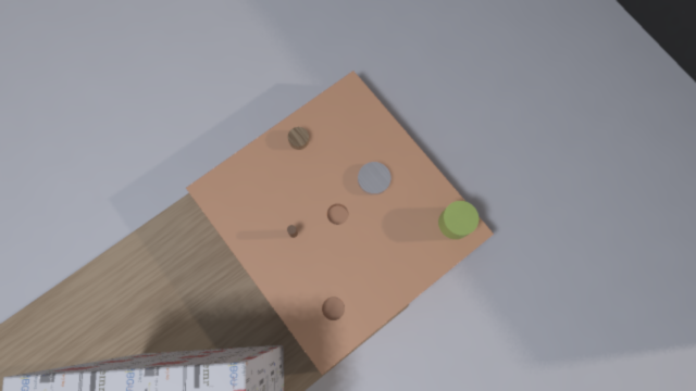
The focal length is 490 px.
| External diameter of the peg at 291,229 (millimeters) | 8 mm |
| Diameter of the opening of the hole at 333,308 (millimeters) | 21 mm |
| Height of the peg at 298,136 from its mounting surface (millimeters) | 10 mm |
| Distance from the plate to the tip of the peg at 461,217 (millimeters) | 25 mm |
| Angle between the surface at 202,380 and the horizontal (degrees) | 0° |
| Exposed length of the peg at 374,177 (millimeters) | 7 mm |
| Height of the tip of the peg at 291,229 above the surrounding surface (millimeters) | 21 mm |
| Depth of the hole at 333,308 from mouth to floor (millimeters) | 11 mm |
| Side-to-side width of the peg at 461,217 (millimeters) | 32 mm |
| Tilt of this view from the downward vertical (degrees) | 14° |
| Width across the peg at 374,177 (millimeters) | 31 mm |
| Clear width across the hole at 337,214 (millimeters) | 21 mm |
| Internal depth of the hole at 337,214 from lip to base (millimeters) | 10 mm |
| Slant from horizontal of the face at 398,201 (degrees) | 0° |
